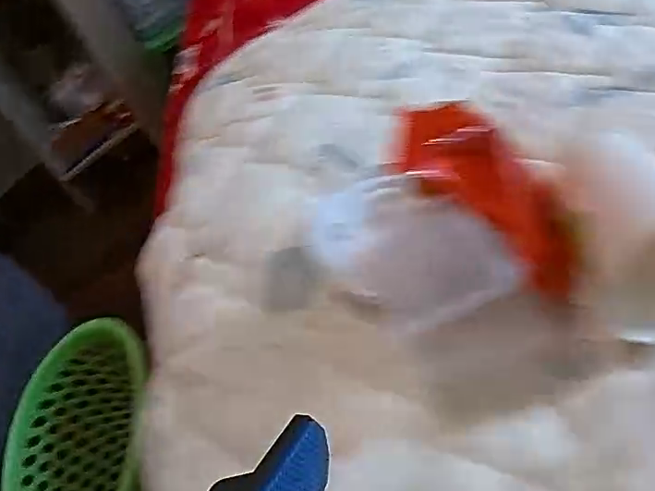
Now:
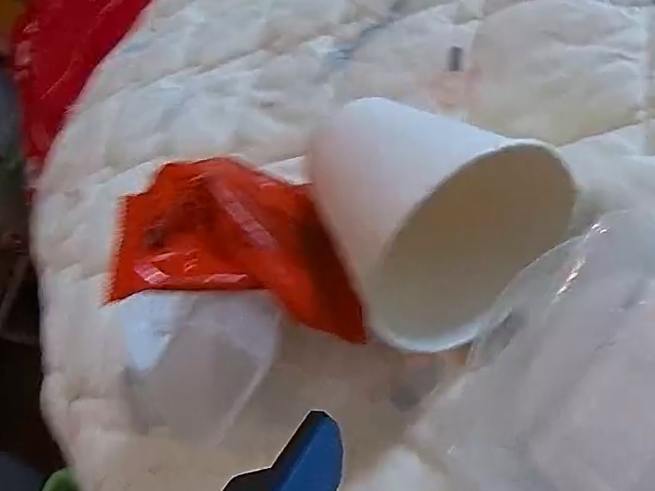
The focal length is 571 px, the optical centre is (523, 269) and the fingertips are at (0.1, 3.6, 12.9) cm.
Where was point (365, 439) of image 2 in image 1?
[519, 391]
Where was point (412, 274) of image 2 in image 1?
[646, 272]
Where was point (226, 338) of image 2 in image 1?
[460, 256]
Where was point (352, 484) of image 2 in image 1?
[491, 424]
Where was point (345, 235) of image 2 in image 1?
[602, 221]
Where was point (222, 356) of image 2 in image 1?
[450, 267]
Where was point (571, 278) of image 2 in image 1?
out of view
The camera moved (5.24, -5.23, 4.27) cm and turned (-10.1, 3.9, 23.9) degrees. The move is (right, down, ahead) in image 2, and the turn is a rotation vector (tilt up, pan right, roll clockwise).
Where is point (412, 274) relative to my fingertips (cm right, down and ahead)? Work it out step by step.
Match in image 1: (646, 272)
Lens distortion: small
With the camera's turn undone = (646, 272) rotated by (10.1, -3.9, -23.9) degrees = (579, 131)
Parallax in x = 579 - 412 = 167 px
Pixels from centre = 579 - 523 = 56 px
Depth = (focal length × move right - pixels from centre × move ahead) / parallax = (571 × 5.24 - 56 × 4.27) / 167 = (2992.04 - 239.12) / 167 = 2752.92 / 167 = 16.5 cm
Right of the camera = (x - centre x) × depth / focal length = (412 - 523) × 16.5 / 571 = -3.2 cm
Down from the camera = (y - centre y) × depth / focal length = (274 - 269) × 16.5 / 571 = 0.1 cm
From the fingertips = (right, down, depth) - fingertips = (-3.2, 0.1, 16.5) - (0.1, 3.6, 12.9) = (-3.3, -3.5, 3.6) cm
If I closed now, would that point be between the fingertips? no
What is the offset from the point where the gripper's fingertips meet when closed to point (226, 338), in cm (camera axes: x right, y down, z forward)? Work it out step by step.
Match in image 1: (460, 256)
Lens distortion: too large to triangulate
Estimated depth ≈ 15.8 cm
Right of the camera ≈ -9.2 cm
Down from the camera ≈ 2.1 cm
From the fingertips = (right, down, depth) - fingertips = (-9.2, 2.1, 15.8) - (0.1, 3.6, 12.9) = (-9.3, -1.5, 2.9) cm
If I closed now, would that point be between the fingertips? no
